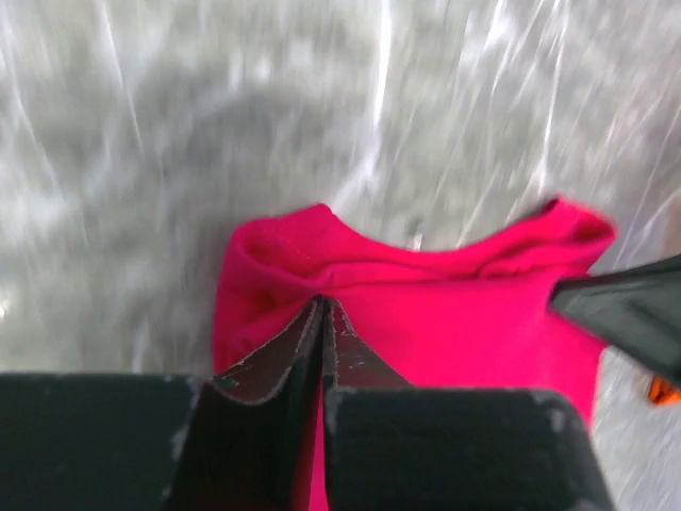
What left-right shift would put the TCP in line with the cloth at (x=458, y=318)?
Right by 5.9 cm.
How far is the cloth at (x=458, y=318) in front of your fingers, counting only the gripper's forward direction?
1.7 cm.
